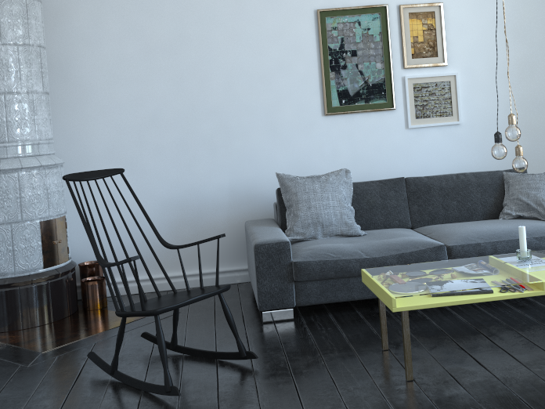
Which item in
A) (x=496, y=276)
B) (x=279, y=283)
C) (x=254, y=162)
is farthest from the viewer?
(x=496, y=276)

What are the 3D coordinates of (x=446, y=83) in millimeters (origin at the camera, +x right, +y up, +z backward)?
(1371, 949, -5315)

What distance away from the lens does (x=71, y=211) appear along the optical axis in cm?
516

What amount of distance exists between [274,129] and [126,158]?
44.2 inches

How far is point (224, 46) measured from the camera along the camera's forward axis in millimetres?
5128

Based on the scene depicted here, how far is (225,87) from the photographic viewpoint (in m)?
5.16

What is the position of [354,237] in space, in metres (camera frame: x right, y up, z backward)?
(0.55, -0.21, -4.65)

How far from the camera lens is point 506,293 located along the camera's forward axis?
3.09 m

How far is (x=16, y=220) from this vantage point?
4.48m

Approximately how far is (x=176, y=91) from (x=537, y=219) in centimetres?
277

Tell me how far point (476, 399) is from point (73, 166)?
3.38m

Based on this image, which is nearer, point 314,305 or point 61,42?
point 314,305

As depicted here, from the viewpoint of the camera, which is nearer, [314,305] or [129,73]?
[314,305]

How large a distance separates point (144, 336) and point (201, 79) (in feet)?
6.78

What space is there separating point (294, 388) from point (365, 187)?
2090 millimetres

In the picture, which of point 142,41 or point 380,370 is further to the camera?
point 142,41

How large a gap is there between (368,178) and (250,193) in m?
0.92

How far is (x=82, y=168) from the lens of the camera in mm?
5135

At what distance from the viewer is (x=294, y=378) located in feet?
10.8

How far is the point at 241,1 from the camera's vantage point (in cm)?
510

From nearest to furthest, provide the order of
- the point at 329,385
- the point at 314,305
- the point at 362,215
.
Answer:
the point at 329,385, the point at 314,305, the point at 362,215

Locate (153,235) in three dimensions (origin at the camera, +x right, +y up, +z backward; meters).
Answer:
(-0.89, -0.22, -5.24)

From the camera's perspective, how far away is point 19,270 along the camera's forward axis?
178 inches
